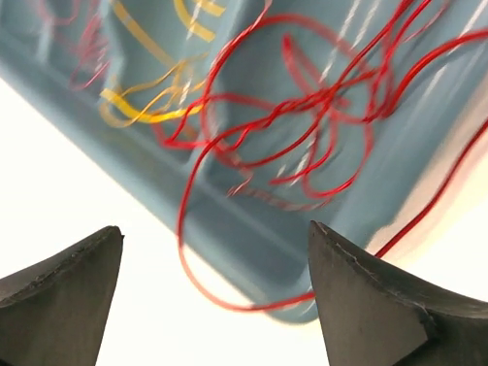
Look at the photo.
- Is the gap between the fingertips and the teal compartment tray at pixel (251,241) smaller than 20 cm? Write 1 for yes and 0 for no.
- 1
